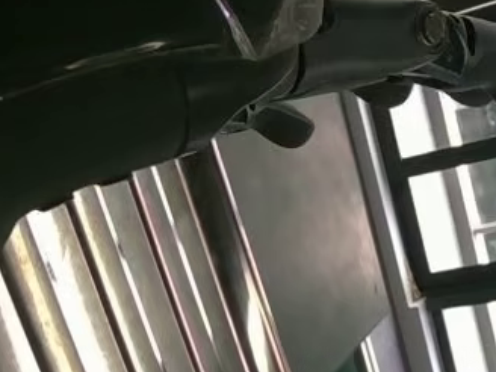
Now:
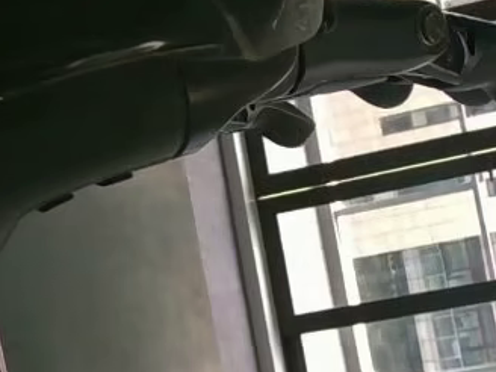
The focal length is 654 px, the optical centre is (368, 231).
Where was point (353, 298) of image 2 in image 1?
[455, 139]
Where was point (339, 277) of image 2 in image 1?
[440, 119]
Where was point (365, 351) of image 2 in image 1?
[469, 197]
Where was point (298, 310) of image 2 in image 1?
[404, 154]
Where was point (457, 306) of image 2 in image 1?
out of view
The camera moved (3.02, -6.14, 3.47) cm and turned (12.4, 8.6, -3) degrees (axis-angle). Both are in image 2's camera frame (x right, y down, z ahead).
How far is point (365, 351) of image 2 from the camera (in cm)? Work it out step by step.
Match in image 1: (469, 197)
Lens distortion: small
Corrected for the turn = (469, 197) rotated by (-12.4, -8.6, 3) degrees = (368, 342)
Disparity in y = 342 - 351 = -9 px, too small to triangulate
Depth by eye ≈ 320.9 cm
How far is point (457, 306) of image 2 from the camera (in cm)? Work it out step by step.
Match in image 1: out of view, so can't triangulate
Depth by eye ≈ 308.9 cm
